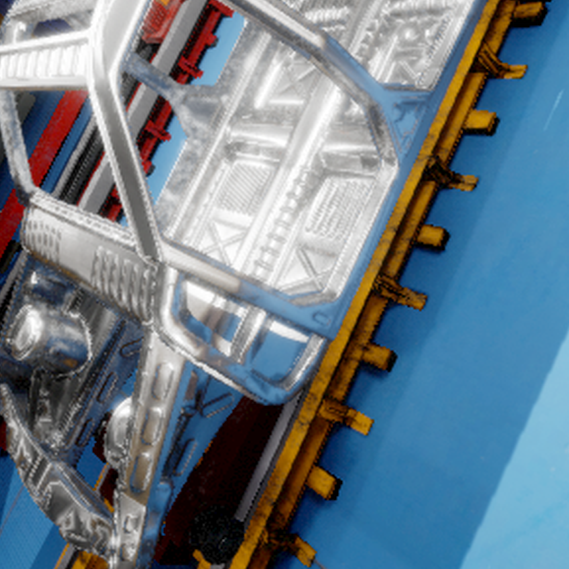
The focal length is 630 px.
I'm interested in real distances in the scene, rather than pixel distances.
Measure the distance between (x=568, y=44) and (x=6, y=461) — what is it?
17.0 feet

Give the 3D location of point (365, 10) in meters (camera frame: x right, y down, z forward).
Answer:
(0.46, -1.55, 3.45)

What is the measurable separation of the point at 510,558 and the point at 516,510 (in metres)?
0.17

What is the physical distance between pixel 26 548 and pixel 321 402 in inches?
118

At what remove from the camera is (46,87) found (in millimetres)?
2498

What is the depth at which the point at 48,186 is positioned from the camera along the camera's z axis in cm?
733

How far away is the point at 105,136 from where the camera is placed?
2.16 m

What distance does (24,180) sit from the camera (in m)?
3.37

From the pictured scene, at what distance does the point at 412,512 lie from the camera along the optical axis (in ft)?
8.84

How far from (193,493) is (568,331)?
183cm

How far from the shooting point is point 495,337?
2704 millimetres

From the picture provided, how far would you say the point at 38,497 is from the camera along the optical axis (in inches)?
117

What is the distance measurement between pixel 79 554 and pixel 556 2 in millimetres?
4083

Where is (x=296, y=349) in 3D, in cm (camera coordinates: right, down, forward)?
(6, 26, 265)

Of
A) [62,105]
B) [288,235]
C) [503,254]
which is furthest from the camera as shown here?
[62,105]

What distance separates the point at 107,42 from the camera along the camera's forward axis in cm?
206

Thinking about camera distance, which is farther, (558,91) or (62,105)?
(62,105)

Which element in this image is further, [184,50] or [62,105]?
[62,105]

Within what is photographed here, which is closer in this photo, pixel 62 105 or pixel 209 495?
pixel 209 495

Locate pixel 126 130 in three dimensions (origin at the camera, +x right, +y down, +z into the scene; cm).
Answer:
(-51, -52, 211)

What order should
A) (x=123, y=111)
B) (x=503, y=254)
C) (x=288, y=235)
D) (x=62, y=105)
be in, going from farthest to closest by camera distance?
(x=62, y=105) > (x=288, y=235) > (x=503, y=254) > (x=123, y=111)

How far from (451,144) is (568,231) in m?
0.81

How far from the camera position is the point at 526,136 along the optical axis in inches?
116
